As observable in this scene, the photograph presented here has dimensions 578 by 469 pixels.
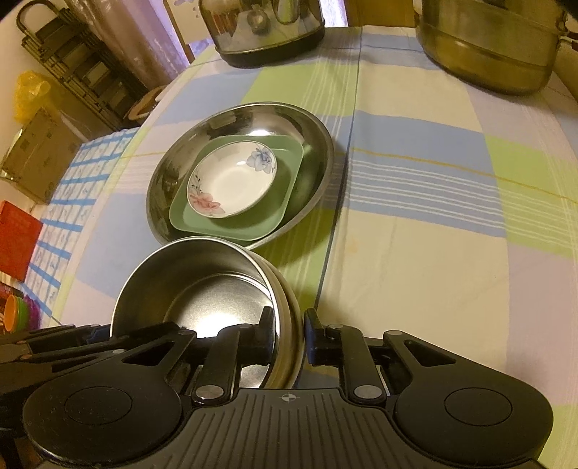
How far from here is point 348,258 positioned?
0.754ft

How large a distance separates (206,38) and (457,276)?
1.711 metres

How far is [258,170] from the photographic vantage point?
0.941ft

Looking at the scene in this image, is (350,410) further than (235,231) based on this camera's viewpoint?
No

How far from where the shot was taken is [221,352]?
79mm

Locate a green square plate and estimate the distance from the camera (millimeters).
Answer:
(216,224), 275 millimeters

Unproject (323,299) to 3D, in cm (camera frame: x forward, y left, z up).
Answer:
(22.1, -2.9, -4.1)

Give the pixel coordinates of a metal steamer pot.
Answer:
(487, 54)

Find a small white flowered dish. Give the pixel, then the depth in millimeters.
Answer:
(231, 180), 294 millimeters

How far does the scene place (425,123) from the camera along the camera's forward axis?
0.891ft

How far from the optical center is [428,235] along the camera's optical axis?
21.8 cm

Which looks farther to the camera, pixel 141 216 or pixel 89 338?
pixel 141 216

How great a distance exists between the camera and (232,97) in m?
0.385

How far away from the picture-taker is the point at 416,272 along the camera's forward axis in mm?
209

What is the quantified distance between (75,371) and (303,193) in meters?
0.229

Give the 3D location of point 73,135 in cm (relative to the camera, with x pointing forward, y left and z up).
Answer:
(121.8, 138.9, 74.5)

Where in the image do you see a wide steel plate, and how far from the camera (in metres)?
(235, 119), 0.309 metres

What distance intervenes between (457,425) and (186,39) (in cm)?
184.3

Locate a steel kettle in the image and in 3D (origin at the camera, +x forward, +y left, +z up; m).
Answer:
(267, 28), at (0.341, 0.035, 0.373)

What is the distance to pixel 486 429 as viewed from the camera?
0.036 meters

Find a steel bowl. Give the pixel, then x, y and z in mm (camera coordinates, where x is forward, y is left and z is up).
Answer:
(202, 288), at (175, 58, -26)

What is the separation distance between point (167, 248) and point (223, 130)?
0.222m

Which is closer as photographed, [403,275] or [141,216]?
[403,275]
